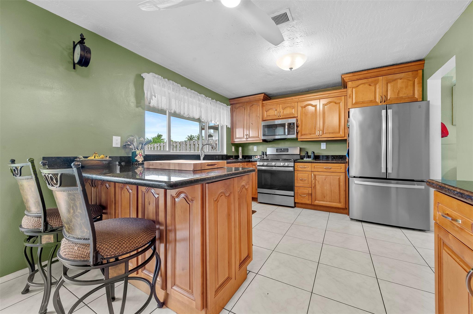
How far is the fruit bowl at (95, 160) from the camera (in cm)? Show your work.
Opposite edges: (74, 160), (108, 156)
Physical span ≈ 34.6 cm
Span in pixels = √((108 − 74)² + (160 − 156)²) = 34 px
Focal length ≈ 180 px
Depth = focal length × physical span ÷ span in pixels = 180 × 34.6 ÷ 34 = 183.2 cm
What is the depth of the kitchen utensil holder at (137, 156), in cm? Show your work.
Opposite edges: (137, 149), (137, 163)
Physical span ≈ 17.4 cm
Span in pixels = 163 − 149 = 14 px
Depth = focal length × physical span ÷ span in pixels = 180 × 17.4 ÷ 14 = 223.7 cm
